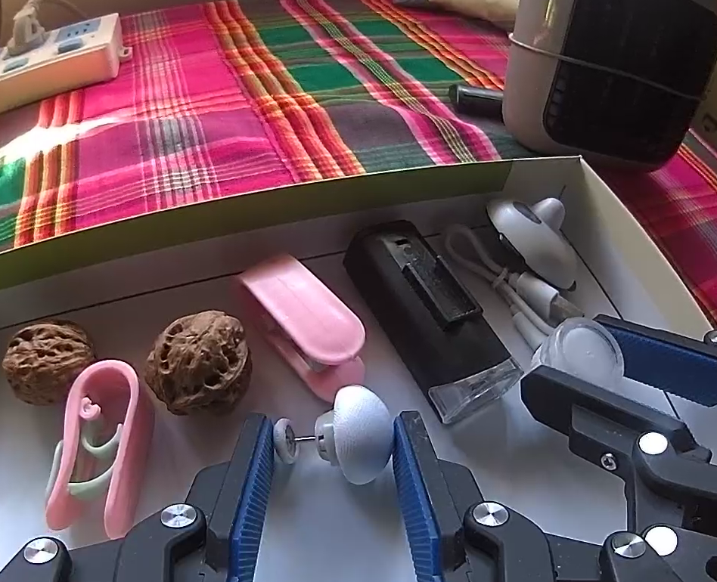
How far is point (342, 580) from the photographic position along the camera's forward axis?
0.105 meters

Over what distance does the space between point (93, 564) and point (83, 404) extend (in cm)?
5.5

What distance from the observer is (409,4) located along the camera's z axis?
37.2 centimetres

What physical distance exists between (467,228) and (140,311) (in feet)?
0.394

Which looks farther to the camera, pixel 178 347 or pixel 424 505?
pixel 178 347

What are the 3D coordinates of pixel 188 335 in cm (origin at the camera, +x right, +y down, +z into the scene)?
(-4.3, 1.1, 11.2)

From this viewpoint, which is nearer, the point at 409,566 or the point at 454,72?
the point at 409,566

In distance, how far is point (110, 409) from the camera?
11.2 centimetres

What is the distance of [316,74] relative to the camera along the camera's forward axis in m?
0.266

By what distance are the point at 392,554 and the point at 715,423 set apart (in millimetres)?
129

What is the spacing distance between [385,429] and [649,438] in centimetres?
6.6

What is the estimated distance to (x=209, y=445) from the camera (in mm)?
123

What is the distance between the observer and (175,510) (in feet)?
0.248

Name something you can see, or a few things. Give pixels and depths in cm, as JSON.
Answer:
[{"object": "grey mushroom-shaped knob", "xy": [357, 433], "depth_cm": 10.8}]

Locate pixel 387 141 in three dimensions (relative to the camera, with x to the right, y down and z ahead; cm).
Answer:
(1.5, -7.4, 22.4)

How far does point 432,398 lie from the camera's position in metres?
0.130

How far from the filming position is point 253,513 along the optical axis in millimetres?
85

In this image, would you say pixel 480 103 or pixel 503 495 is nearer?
pixel 503 495
